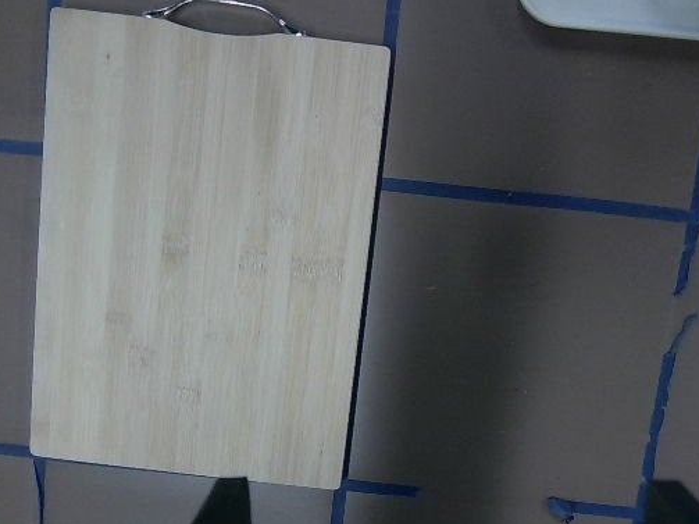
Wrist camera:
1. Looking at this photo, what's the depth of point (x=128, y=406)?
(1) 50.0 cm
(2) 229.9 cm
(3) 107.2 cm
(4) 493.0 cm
1
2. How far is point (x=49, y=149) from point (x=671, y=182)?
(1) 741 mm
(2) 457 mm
2
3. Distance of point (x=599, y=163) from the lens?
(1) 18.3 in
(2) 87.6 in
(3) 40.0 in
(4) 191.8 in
1
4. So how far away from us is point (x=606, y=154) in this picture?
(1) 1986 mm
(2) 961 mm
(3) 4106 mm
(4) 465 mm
4
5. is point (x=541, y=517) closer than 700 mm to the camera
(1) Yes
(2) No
1
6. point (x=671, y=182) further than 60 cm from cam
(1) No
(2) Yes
1
